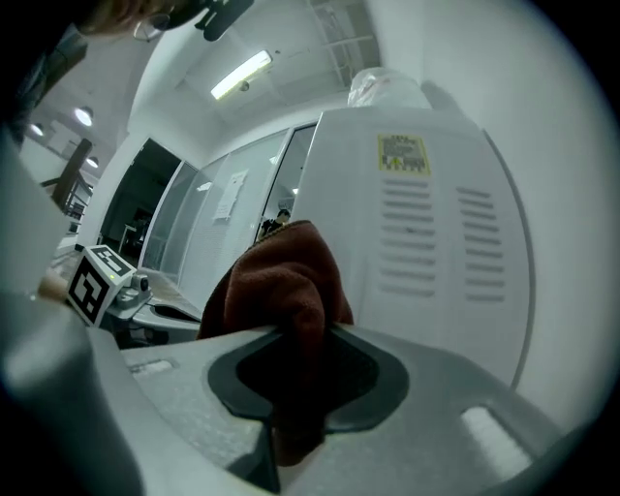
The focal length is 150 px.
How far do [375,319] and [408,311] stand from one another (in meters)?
0.03

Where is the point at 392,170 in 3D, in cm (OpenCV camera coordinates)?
(8.1, -7.8, 12.6)

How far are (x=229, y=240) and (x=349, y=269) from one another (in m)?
1.51

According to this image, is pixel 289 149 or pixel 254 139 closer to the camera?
pixel 289 149

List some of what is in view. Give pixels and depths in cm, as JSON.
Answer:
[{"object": "cloth", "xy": [281, 292], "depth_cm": 9.2}]

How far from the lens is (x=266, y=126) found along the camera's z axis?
1.83m

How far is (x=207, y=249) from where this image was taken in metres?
1.48

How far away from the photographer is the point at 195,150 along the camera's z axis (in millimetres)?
2315

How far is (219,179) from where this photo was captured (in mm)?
1852

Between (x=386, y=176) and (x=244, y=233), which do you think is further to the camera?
(x=244, y=233)

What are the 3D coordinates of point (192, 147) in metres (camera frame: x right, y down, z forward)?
(-2.565, -2.166, 2.243)

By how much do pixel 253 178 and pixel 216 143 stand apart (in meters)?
2.44

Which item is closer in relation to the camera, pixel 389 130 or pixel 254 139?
pixel 389 130

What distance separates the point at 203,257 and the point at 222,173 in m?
1.30

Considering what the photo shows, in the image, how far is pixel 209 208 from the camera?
1705 mm

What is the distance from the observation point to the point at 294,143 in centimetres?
155.4

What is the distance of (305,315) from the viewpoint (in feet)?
0.29

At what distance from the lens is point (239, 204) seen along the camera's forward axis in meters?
1.44
